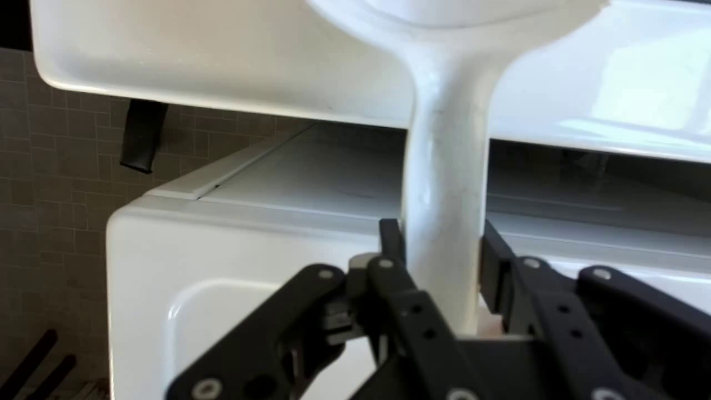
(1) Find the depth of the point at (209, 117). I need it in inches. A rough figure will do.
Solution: 45in
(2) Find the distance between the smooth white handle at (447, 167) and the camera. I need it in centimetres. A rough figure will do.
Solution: 16cm
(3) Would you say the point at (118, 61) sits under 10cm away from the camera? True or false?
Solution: False
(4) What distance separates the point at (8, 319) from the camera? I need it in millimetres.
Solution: 1279mm
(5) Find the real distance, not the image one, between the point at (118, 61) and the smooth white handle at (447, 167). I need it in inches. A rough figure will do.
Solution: 7in
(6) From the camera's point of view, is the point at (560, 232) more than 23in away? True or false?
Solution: False
